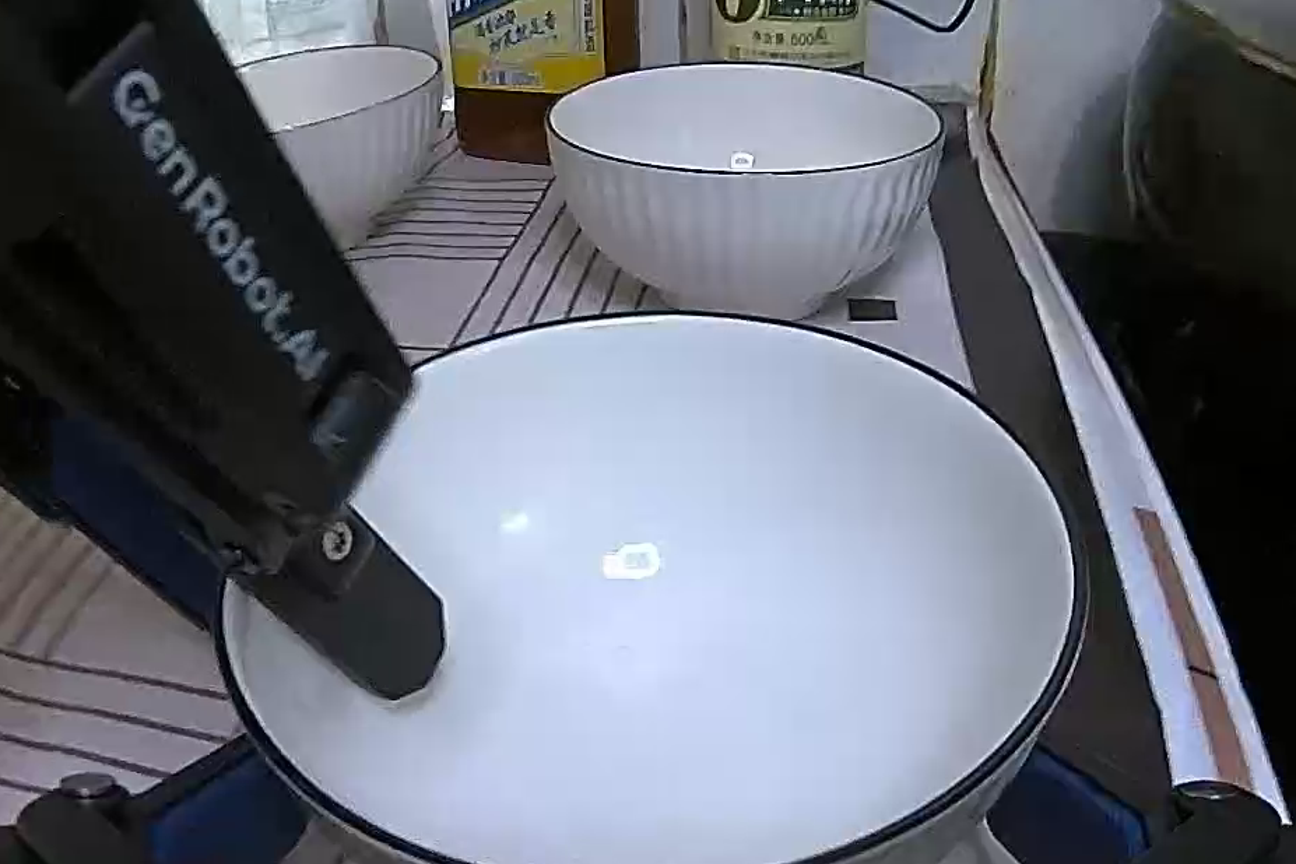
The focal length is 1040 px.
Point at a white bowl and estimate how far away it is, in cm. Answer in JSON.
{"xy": [730, 183], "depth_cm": 25.1}
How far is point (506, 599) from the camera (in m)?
0.17
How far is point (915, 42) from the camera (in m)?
0.45
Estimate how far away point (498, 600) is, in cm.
17.1
